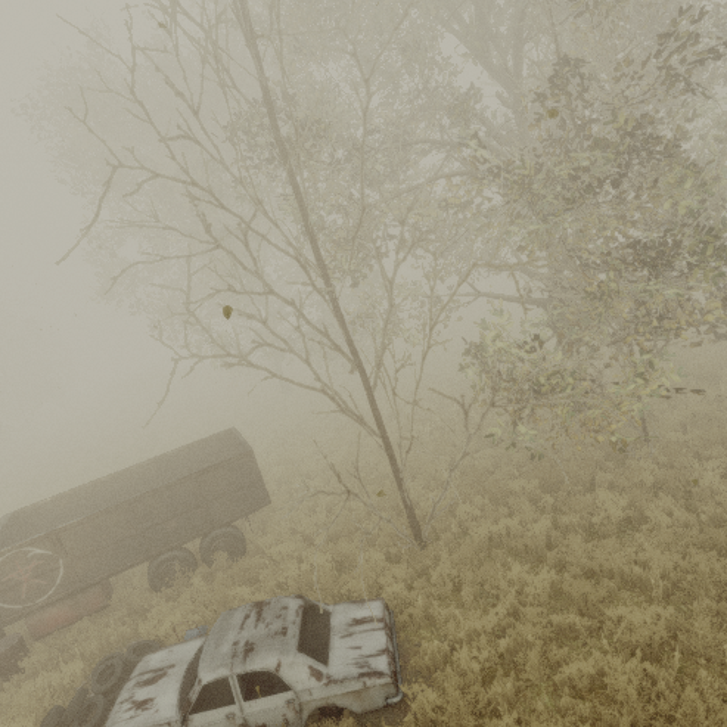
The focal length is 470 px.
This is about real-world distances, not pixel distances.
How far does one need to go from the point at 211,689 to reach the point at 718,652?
7.21 meters

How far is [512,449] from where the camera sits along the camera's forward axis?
9.18m

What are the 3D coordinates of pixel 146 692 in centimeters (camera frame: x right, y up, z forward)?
(-323, -491, 674)

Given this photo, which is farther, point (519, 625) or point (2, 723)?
point (2, 723)

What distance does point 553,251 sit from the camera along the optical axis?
30.1 feet

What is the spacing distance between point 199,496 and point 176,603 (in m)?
2.25

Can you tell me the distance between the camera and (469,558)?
28.0ft

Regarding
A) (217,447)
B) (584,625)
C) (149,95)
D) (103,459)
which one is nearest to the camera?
(584,625)

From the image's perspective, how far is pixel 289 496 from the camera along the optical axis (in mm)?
14094

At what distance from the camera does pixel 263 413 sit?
74.7 ft

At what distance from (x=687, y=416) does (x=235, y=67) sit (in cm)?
1973

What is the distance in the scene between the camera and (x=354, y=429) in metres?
16.2

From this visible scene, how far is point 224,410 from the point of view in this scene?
27.5 meters

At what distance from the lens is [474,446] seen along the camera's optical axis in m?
13.0

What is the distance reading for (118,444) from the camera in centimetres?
2499

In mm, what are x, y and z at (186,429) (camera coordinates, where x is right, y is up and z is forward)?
(-9319, -3551, 24385)

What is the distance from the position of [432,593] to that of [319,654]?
2481 millimetres

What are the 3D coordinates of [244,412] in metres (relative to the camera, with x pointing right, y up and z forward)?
(-6.25, -2.60, 24.33)

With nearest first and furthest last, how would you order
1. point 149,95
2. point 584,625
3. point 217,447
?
1. point 584,625
2. point 217,447
3. point 149,95

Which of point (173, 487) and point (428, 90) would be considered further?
point (428, 90)

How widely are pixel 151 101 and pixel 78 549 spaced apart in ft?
66.2

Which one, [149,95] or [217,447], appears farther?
[149,95]

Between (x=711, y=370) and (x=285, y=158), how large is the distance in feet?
41.5
